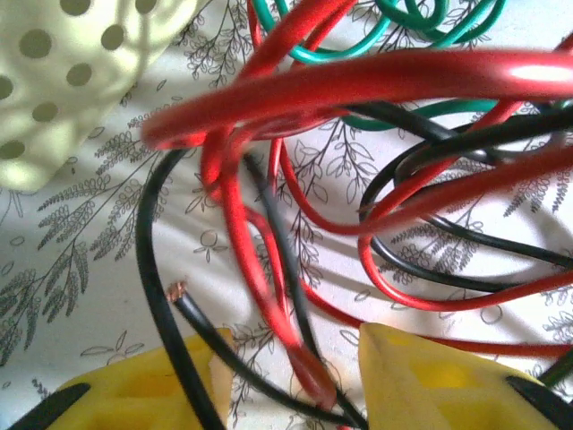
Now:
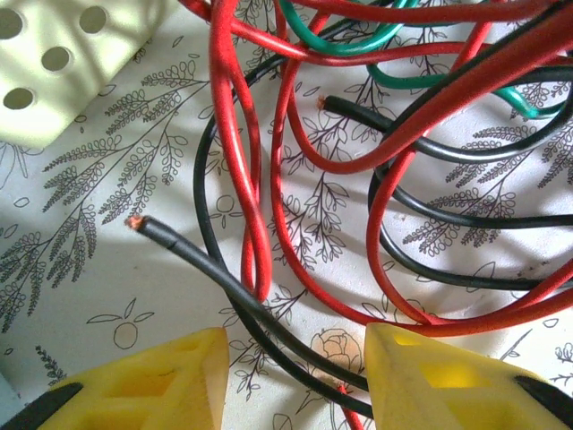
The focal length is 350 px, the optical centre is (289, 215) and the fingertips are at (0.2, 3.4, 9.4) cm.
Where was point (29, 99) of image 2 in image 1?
[22, 149]
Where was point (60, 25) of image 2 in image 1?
[48, 83]
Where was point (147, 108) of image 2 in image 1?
[134, 149]
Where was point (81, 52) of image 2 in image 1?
[69, 104]
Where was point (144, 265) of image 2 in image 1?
[133, 299]
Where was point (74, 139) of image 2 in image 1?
[66, 179]
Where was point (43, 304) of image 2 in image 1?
[39, 338]
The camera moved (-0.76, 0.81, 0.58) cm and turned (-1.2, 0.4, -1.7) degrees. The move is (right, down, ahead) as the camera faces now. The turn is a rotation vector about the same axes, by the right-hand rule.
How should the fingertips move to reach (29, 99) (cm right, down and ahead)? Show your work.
In image 1: (22, 149)
Lens distortion: small
Without the rotation = (22, 149) rotated by (1.2, -0.4, 1.7) degrees = (19, 133)
Disparity in y = 133 - 99 = 34 px
Pixels from centre = 133 - 215 = -82 px
Depth = (focal length * move down - pixels from centre * move ahead) / disparity = (350 * 0.81 - (-82) * 0.58) / 34 = (283.5 - (-47.56)) / 34 = 331.06 / 34 = 9.7 cm
Right of the camera = (x - centre x) * depth / focal length = (29 - 289) * 9.7 / 350 = -7.2 cm
Down from the camera = (y - centre y) * depth / focal length = (99 - 215) * 9.7 / 350 = -3.2 cm
From the fingertips = (right, down, depth) - fingertips = (-7.2, -3.2, 9.7) - (0.2, 3.4, 9.4) = (-7.4, -6.6, 0.3) cm
Is that point where the fingertips would close? no
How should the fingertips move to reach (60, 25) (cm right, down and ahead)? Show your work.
In image 1: (48, 83)
Lens distortion: small
Without the rotation = (48, 83) rotated by (1.2, -0.4, 1.7) degrees = (47, 67)
Disparity in y = 67 - 25 = 42 px
Pixels from centre = 67 - 215 = -148 px
Depth = (focal length * move down - pixels from centre * move ahead) / disparity = (350 * 0.81 - (-148) * 0.58) / 42 = (283.5 - (-85.84)) / 42 = 369.34 / 42 = 8.8 cm
Right of the camera = (x - centre x) * depth / focal length = (60 - 289) * 8.8 / 350 = -5.8 cm
Down from the camera = (y - centre y) * depth / focal length = (25 - 215) * 8.8 / 350 = -4.8 cm
From the fingertips = (right, down, depth) - fingertips = (-5.8, -4.8, 8.8) - (0.2, 3.4, 9.4) = (-6.0, -8.2, -0.6) cm
Is that point where the fingertips would close? no
